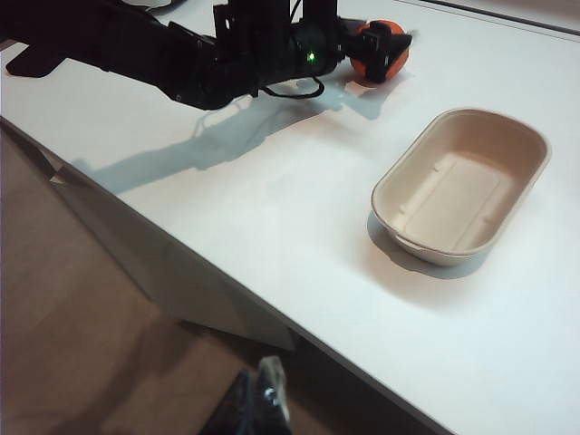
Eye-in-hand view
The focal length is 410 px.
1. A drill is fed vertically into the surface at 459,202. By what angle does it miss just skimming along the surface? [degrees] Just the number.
89
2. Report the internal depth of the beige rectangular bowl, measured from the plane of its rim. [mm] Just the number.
48
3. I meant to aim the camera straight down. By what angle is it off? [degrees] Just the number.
38
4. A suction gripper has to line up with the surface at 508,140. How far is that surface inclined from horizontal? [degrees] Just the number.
70
